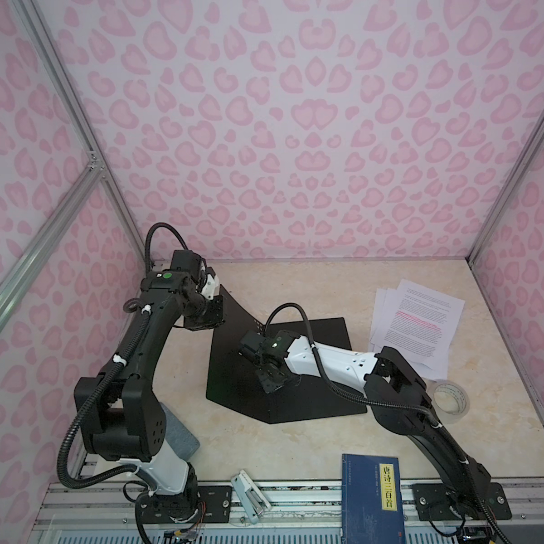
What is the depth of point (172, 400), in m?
0.905
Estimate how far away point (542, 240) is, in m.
0.943
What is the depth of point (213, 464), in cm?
80.6
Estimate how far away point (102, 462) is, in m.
0.810
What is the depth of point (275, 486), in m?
0.782
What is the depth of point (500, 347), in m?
1.021
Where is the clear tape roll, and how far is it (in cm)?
(450, 401), 90.3 cm
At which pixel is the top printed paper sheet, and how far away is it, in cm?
(425, 321), 106.7 cm
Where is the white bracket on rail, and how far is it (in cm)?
(255, 504), 73.3 cm
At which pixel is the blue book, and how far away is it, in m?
(372, 511), 0.729 m
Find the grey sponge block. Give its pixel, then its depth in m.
(183, 442), 0.807 m
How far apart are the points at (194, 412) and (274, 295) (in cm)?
44.0
